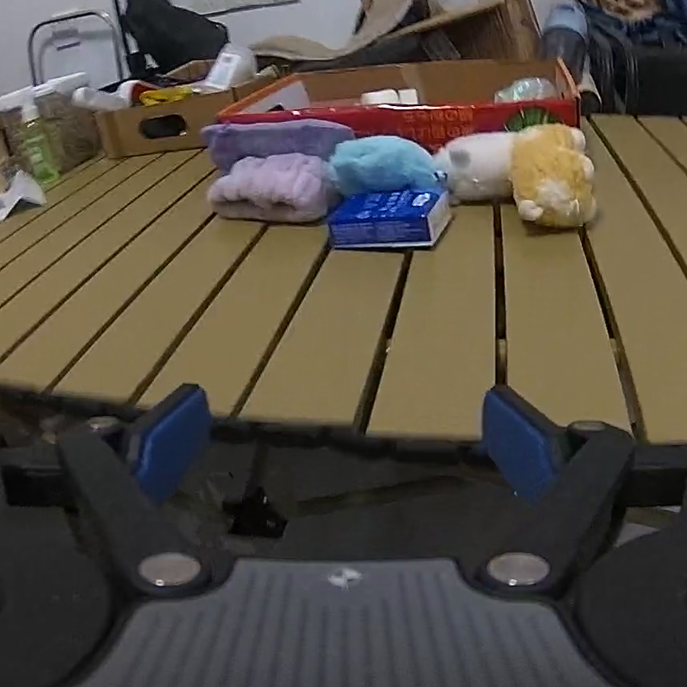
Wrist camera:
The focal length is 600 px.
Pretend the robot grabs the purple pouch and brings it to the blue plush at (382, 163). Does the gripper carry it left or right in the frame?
Right.
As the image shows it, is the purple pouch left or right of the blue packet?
Left.
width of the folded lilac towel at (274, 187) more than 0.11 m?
Nope.
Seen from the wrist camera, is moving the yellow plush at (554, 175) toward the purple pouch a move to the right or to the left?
Left.
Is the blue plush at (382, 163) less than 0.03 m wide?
Nope.
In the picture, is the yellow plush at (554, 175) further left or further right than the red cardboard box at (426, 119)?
Right.
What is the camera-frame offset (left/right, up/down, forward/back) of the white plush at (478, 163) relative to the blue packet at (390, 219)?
Right 0.068 m / up 0.044 m / forward 0.037 m.
